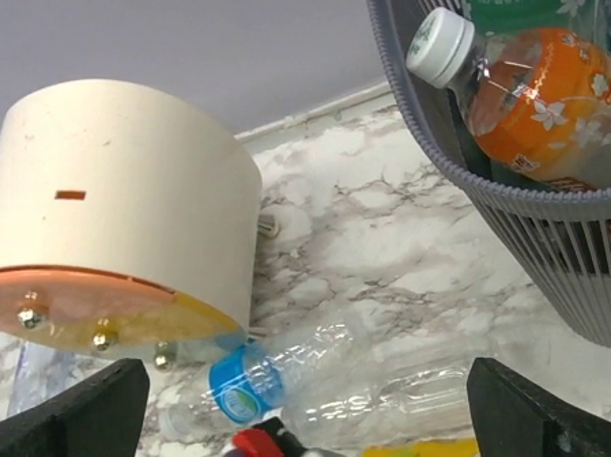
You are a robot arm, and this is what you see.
Robot gripper fingers open to 10mm: is the white cap seen at <440, 45> narrow enough to fit between them? no
Which way sideways should the white cap seen at <440, 45> move so that it sits halfway across the photo horizontally? left
